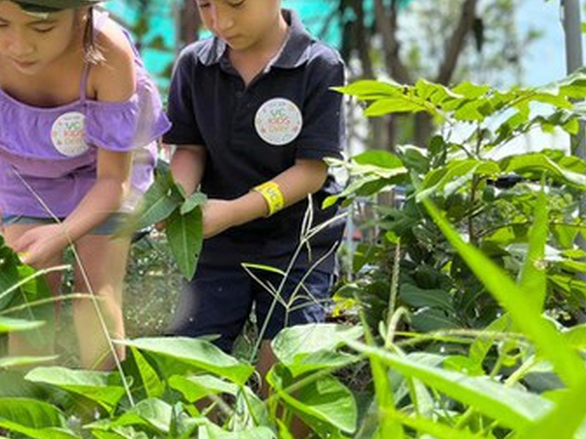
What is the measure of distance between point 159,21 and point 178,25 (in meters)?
1.13

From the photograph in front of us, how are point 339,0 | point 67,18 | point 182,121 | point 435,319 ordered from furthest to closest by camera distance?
point 339,0
point 182,121
point 67,18
point 435,319

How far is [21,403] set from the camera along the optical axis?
0.56 meters

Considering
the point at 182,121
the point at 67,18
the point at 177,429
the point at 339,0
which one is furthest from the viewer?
the point at 339,0

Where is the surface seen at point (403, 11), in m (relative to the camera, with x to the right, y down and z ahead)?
(0.62, -1.17, 6.77)

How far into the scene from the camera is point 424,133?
499 centimetres

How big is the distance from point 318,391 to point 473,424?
3.0 inches

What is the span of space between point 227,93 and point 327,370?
1488 millimetres

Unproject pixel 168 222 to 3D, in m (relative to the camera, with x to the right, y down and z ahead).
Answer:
(-0.10, 0.00, 0.97)

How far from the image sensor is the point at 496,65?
767cm

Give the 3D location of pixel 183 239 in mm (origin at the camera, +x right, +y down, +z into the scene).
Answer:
(-88, 16, 960)

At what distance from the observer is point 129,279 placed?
7.29 feet

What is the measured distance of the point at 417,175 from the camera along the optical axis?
1.05 m

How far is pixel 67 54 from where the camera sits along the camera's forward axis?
73.8 inches

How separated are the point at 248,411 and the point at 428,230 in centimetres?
53

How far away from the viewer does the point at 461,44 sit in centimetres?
510

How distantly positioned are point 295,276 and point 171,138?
0.34m

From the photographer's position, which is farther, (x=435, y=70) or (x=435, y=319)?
(x=435, y=70)

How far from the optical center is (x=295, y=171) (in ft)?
6.15

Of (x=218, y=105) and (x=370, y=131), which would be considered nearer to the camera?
(x=218, y=105)

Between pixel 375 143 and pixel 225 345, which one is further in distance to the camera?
pixel 375 143

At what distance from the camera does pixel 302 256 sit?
209 cm

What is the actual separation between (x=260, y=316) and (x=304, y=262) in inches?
5.0
